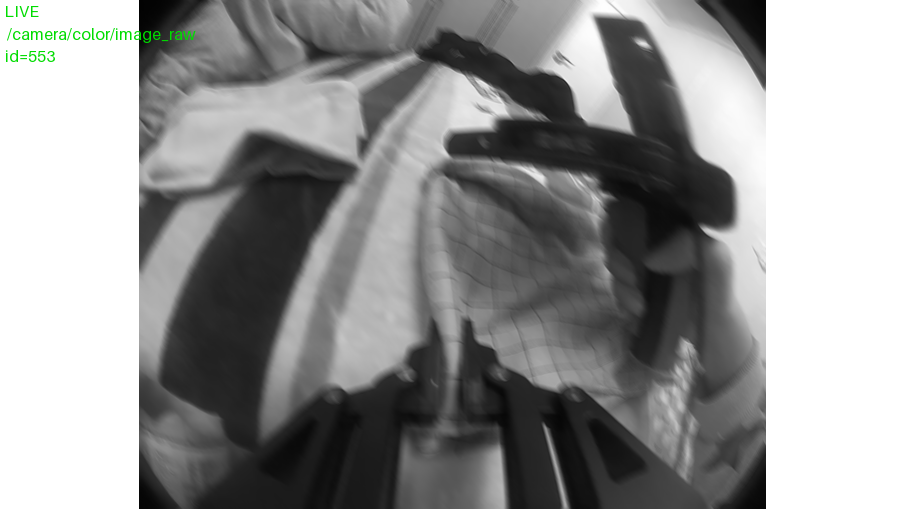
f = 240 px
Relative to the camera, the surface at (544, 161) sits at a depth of 0.096m.
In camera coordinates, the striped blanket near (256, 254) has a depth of 0.103m.
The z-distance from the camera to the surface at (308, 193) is 0.141m.
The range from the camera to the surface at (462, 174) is 0.167m.
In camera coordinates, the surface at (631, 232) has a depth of 0.107m.
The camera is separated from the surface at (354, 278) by 0.124m.
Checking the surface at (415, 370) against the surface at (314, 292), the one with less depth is the surface at (415, 370).
